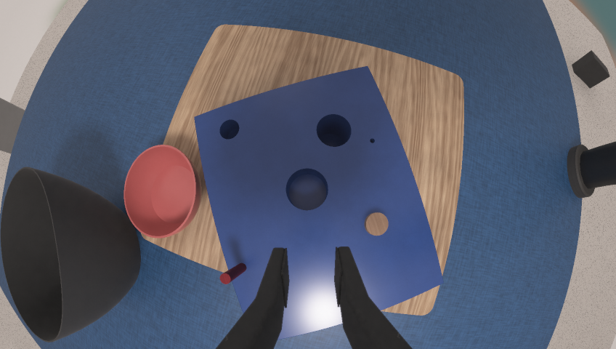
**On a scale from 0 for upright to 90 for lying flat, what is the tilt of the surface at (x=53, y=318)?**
4°.

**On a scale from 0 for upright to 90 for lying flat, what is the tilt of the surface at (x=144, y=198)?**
32°.

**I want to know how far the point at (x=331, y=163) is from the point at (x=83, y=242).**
21 cm.

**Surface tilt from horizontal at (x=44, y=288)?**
84°.

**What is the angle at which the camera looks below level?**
80°.

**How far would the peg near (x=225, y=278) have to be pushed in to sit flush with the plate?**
4 cm.

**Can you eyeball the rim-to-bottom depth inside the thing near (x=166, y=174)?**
3 cm.

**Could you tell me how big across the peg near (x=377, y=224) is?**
2 cm.

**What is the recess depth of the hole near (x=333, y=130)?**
5 cm.

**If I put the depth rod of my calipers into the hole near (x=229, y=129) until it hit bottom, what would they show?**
2 cm.

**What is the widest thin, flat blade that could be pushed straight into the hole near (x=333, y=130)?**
3 cm.

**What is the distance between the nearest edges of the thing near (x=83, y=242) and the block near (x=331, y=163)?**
11 cm.

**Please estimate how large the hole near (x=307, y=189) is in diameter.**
3 cm.

